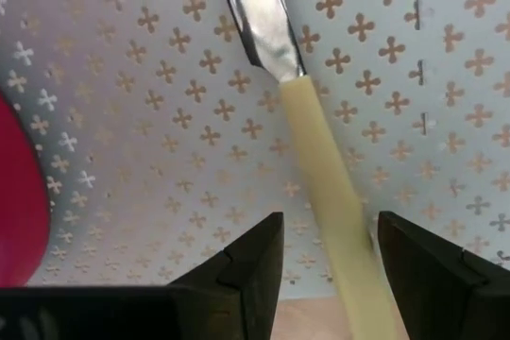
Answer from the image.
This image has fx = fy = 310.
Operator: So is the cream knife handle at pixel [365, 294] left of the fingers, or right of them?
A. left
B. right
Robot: B. right
